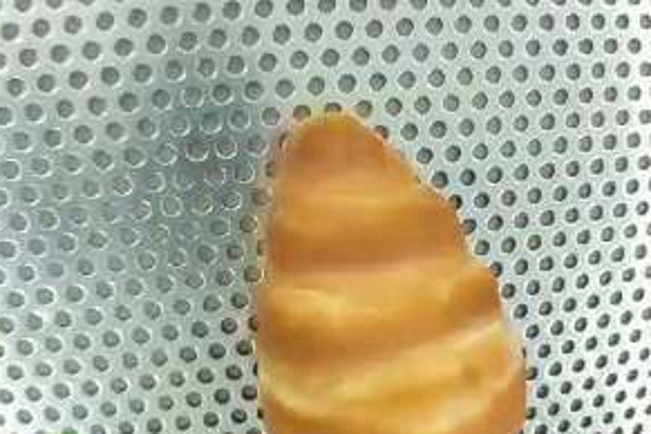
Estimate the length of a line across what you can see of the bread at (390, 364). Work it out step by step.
Physical span: about 6.6 cm
Edge pixels: (258, 364), (522, 364)
Span in pixels = 522 - 258 = 264 px
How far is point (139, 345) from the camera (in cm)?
21.4
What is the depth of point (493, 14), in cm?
20.9
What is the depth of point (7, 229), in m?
0.20
